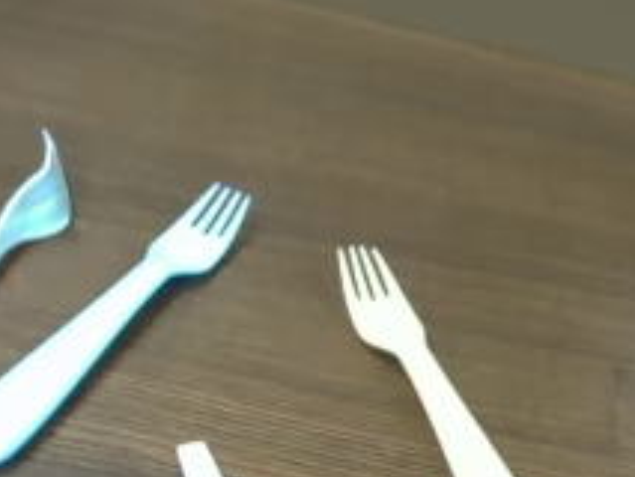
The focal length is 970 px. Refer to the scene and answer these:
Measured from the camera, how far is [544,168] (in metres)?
0.50

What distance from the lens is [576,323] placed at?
39.8cm

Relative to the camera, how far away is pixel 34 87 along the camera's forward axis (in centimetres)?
48.5

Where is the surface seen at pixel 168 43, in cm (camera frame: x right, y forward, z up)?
(-7.9, 54.4, 10.7)

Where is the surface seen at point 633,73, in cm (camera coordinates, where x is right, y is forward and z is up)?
(20.5, 60.4, 10.8)

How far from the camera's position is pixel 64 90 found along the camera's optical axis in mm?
487

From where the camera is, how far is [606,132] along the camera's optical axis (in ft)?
1.78

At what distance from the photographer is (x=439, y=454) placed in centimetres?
33.0

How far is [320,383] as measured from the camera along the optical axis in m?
0.35

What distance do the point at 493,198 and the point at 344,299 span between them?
0.380ft

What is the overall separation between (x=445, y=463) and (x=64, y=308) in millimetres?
147

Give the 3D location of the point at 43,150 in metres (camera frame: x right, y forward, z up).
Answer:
(-0.117, 0.444, 0.039)

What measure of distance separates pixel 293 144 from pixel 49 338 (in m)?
0.17

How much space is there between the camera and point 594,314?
40.3 centimetres

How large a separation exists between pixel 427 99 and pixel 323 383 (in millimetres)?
234

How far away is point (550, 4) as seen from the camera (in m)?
0.59
